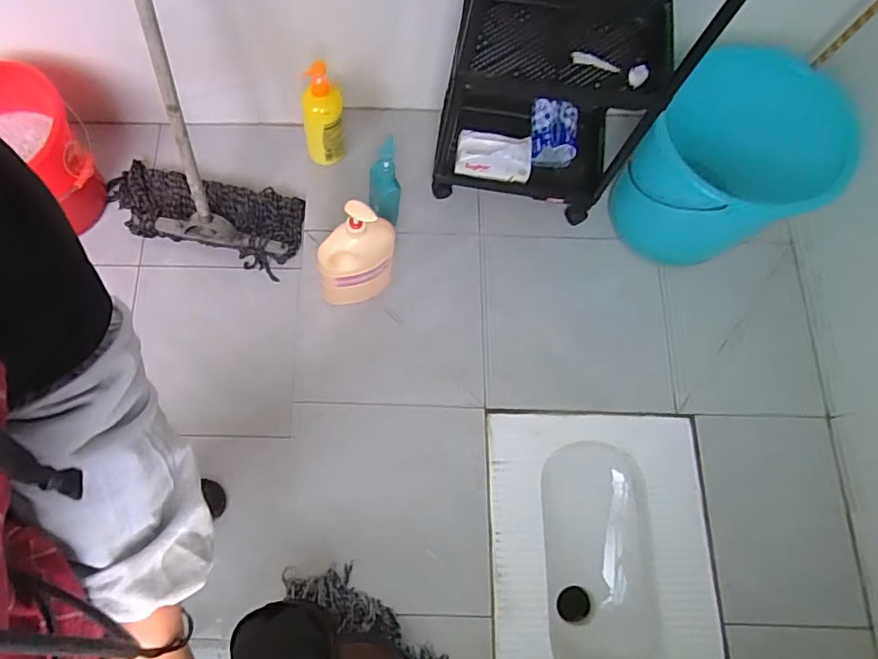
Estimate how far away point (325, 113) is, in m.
1.131
